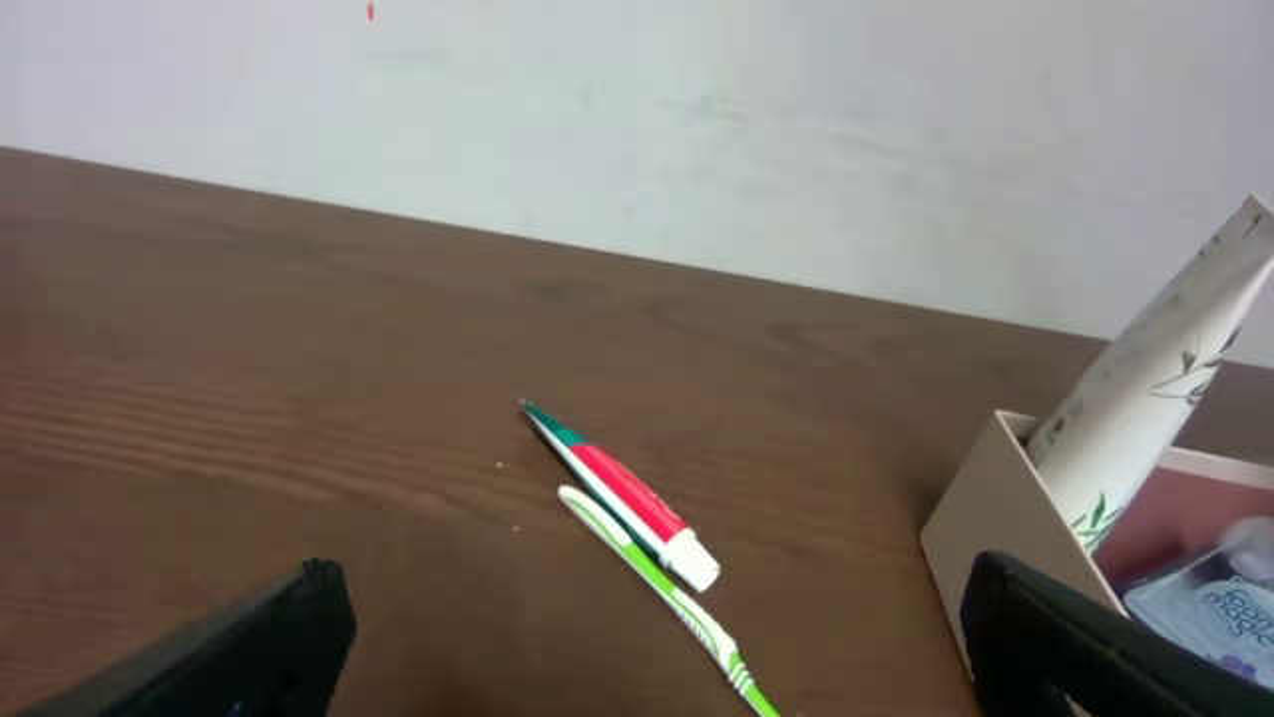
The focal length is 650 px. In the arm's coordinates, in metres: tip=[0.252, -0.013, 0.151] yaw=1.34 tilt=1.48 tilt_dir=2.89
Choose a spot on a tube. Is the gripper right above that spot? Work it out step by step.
Tube: at (1153, 379)
Where the gripper would land: below the picture
Offset right in the picture ~ 0.211 m
Offset up in the picture ~ 0.148 m
Picture right, in the arm's axes = (cos(yaw), sin(yaw)) = (cos(1.34), sin(1.34)) = (0.229, 0.973)
Picture up, in the arm's axes = (-sin(yaw), cos(yaw)) = (-0.973, 0.229)
Move = offset right * picture right + offset up * picture up = 0.211 * (0.229, 0.973) + 0.148 * (-0.973, 0.229) = (-0.096, 0.239) m
Goal = tip + move = (0.252, -0.013) + (-0.096, 0.239) = (0.156, 0.226) m
Distance to move = sqrt((-0.096)**2 + 0.239**2) = 0.258 m
Lined up (within 0.02 m)? 0.258 >= 0.02, so no
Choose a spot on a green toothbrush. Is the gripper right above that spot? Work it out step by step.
Green toothbrush: at (701, 622)
Where the gripper would land: below the picture
Offset right in the picture ~ 0.061 m
Offset up in the picture ~ 0.116 m
Picture right, in the arm's axes = (cos(yaw), sin(yaw)) = (cos(1.34), sin(1.34)) = (0.229, 0.973)
Picture up, in the arm's axes = (-sin(yaw), cos(yaw)) = (-0.973, 0.229)
Move = offset right * picture right + offset up * picture up = 0.061 * (0.229, 0.973) + 0.116 * (-0.973, 0.229) = (-0.099, 0.086) m
Goal = tip + move = (0.252, -0.013) + (-0.099, 0.086) = (0.153, 0.073) m
Distance to move = sqrt((-0.099)**2 + 0.086**2) = 0.131 m
Lined up (within 0.02 m)? 0.131 >= 0.02, so no
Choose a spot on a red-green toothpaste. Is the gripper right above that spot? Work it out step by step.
Red-green toothpaste: at (628, 494)
Where the gripper would land: below the picture
Offset right in the picture ~ 0.024 m
Offset up in the picture ~ 0.176 m
Picture right, in the arm's axes = (cos(yaw), sin(yaw)) = (cos(1.34), sin(1.34)) = (0.229, 0.973)
Picture up, in the arm's axes = (-sin(yaw), cos(yaw)) = (-0.973, 0.229)
Move = offset right * picture right + offset up * picture up = 0.024 * (0.229, 0.973) + 0.176 * (-0.973, 0.229) = (-0.166, 0.064) m
Goal = tip + move = (0.252, -0.013) + (-0.166, 0.064) = (0.086, 0.051) m
Distance to move = sqrt((-0.166)**2 + 0.064**2) = 0.178 m
Lined up (within 0.02 m)? 0.178 >= 0.02, so no
